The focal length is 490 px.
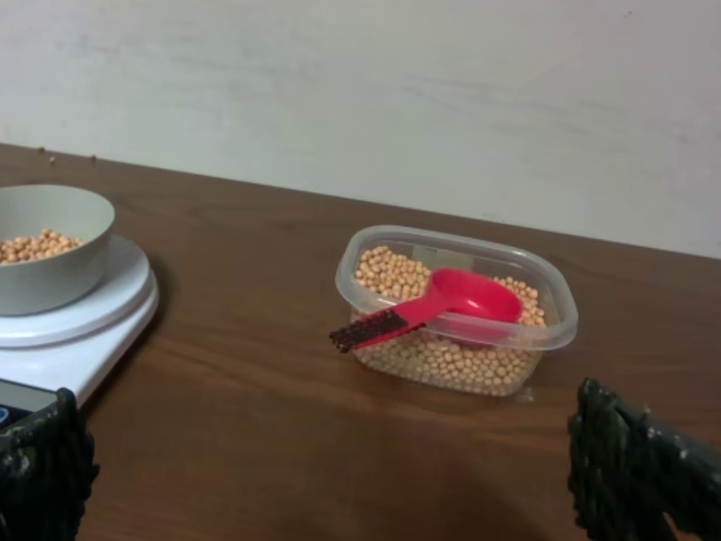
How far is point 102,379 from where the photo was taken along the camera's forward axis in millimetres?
312

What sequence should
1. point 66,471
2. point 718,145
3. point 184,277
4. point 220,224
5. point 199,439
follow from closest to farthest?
point 66,471
point 199,439
point 184,277
point 220,224
point 718,145

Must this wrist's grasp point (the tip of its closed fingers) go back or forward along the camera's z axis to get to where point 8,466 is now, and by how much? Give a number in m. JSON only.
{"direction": "back", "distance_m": 0.024}

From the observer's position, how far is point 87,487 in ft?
0.31

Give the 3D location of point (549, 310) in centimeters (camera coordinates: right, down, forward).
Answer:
(13.0, 2.8, 35.0)

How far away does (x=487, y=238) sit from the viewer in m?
0.58

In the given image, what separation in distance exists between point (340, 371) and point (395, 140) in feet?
1.09

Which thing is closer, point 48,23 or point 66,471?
point 66,471

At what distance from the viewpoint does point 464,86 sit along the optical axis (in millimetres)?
550

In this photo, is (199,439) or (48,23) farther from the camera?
(48,23)

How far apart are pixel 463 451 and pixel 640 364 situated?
18.6 cm

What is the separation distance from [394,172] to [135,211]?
1.008 feet

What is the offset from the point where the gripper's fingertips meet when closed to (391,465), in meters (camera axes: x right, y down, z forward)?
(0.026, 0.080, 0.193)

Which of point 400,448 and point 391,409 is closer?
point 400,448

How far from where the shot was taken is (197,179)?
0.62 metres

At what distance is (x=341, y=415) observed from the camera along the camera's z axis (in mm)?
315

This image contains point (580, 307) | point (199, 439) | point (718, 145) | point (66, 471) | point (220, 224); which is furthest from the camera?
point (718, 145)

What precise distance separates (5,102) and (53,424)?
712 millimetres

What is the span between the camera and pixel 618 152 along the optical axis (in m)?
0.57

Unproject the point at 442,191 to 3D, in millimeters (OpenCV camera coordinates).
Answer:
(100, -98, 613)

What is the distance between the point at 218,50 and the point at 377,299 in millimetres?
403

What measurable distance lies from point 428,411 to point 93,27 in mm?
569

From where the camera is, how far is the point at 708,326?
458 millimetres

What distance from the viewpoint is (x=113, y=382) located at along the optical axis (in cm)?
31.1

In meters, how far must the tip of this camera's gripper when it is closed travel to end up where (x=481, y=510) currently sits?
0.21

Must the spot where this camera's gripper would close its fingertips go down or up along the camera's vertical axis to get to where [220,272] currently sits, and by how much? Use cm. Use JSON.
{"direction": "up", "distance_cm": 3.2}

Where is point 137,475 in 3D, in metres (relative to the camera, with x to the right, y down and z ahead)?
(-0.123, 0.113, 0.258)
